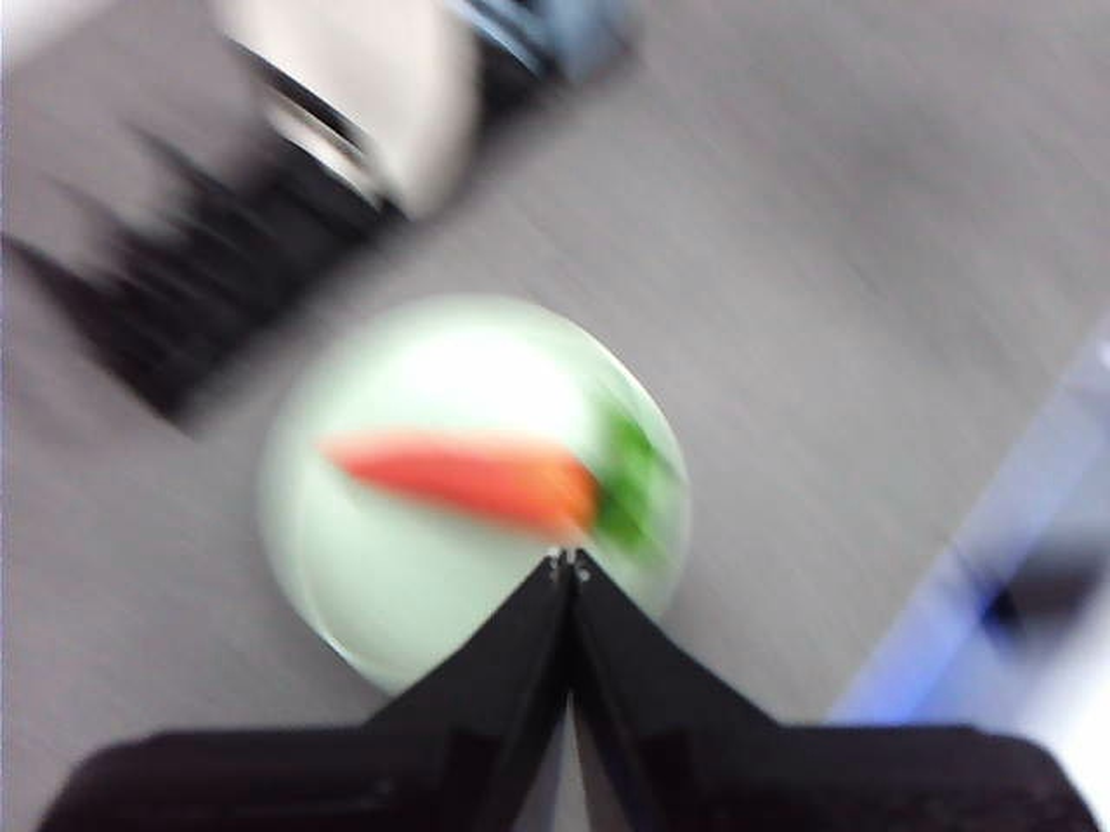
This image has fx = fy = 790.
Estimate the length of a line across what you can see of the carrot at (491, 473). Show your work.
Real size ≈ 13.6 cm
Edge pixels: (359, 434), (597, 504)
Size in pixels = √((597 - 359)² + (504 - 434)²) = 248 px
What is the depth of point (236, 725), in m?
0.372
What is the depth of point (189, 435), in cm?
45.9
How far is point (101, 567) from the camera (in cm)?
42.3
